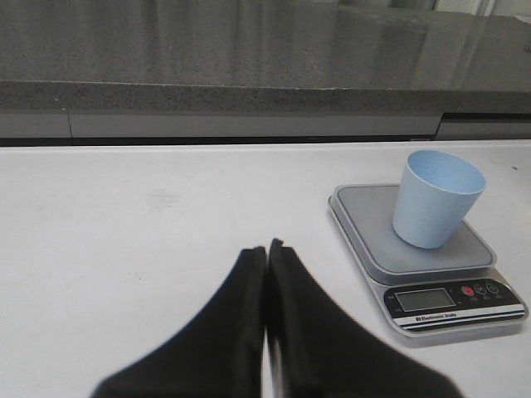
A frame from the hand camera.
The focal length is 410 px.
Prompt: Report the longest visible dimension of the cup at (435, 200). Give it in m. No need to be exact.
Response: My estimate is 0.10 m.

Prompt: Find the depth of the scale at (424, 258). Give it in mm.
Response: I'd say 417 mm.

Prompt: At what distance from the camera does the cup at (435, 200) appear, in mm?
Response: Maybe 383 mm.

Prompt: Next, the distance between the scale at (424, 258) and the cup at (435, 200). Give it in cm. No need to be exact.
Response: It's about 7 cm.

